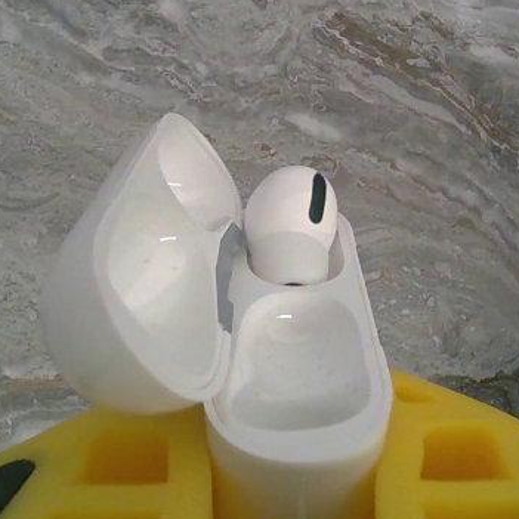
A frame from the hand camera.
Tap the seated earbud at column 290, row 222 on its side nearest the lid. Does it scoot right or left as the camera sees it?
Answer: right
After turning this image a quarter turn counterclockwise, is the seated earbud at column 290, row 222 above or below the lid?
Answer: above
